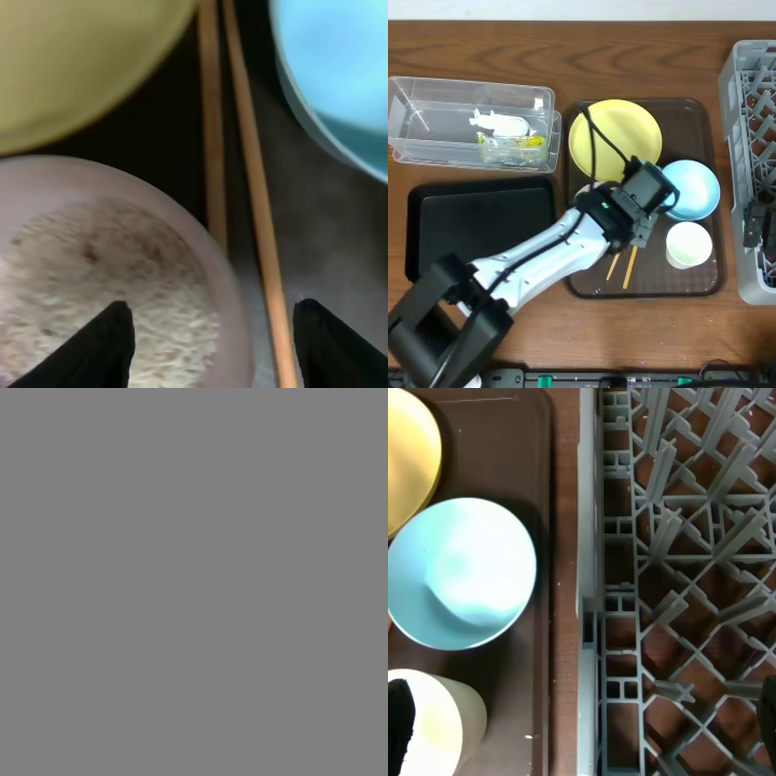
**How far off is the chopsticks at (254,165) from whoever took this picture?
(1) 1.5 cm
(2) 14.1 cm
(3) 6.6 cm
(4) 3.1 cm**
2

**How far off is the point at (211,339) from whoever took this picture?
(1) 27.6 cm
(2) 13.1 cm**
2

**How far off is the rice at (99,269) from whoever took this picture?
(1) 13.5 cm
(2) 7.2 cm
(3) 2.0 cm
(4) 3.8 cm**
1

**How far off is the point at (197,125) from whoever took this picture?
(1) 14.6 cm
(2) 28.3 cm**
1

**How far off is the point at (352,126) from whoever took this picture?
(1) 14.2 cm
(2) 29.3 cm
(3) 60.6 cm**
1

